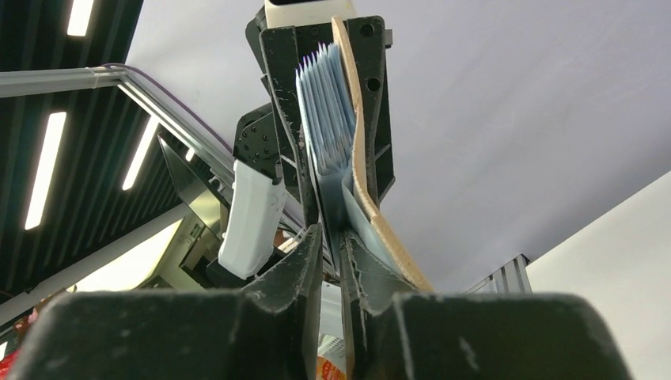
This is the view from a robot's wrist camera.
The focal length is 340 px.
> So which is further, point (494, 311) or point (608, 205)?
point (608, 205)
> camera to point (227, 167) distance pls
around 0.783 m
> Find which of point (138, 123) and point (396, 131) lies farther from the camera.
point (138, 123)
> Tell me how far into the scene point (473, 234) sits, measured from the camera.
around 0.674 m
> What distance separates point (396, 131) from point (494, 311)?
around 0.636 m
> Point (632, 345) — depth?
around 0.364 m
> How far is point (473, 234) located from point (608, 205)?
around 0.223 m
